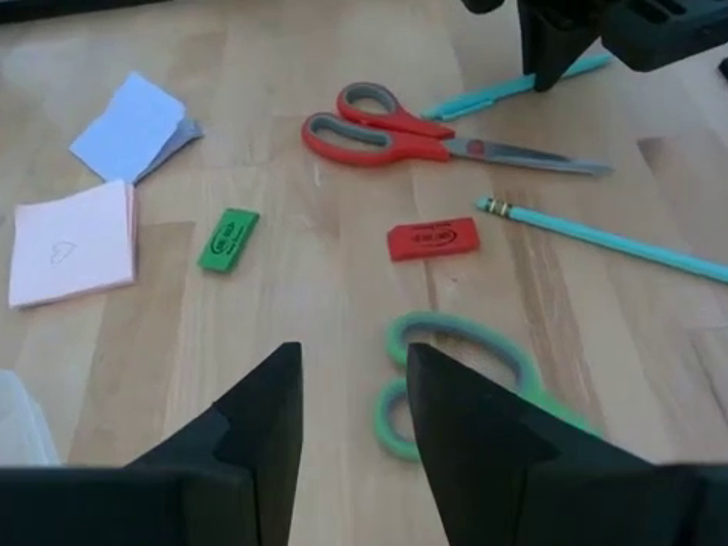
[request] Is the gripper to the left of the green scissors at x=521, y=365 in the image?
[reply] Yep.
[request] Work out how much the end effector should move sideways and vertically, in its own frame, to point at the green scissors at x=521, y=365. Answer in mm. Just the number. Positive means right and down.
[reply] 88, 61
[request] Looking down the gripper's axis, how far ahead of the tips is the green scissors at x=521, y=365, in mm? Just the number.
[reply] 108
